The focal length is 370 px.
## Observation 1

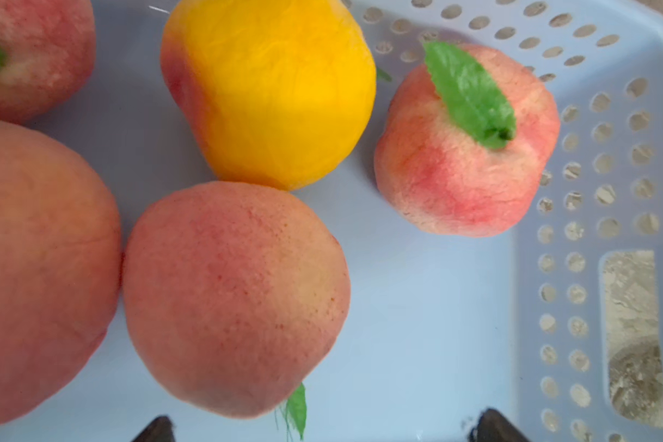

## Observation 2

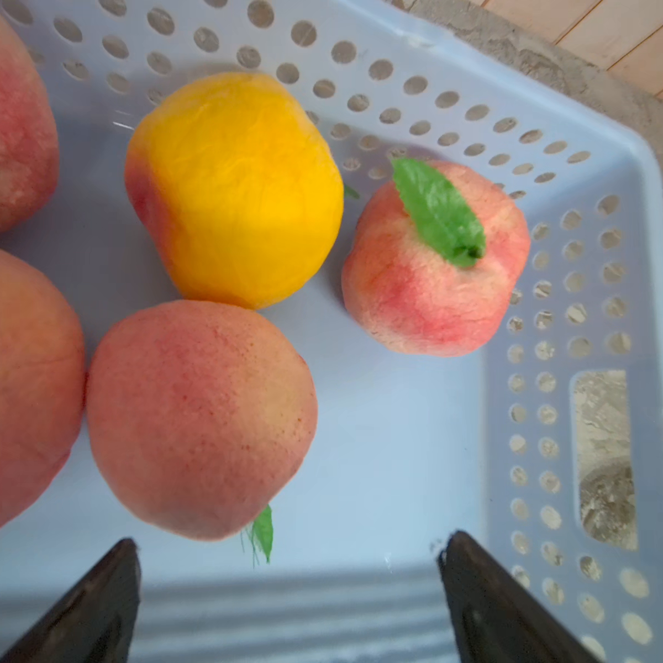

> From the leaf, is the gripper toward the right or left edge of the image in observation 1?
left
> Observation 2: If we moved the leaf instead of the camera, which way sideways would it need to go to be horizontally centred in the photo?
left
